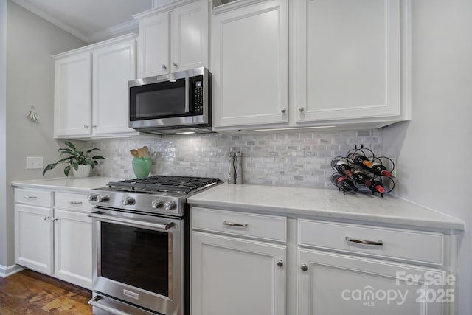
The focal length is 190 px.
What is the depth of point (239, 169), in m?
1.759
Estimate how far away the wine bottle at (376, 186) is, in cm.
120.6
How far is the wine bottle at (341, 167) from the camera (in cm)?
132.5
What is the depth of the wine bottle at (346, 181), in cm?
131.2
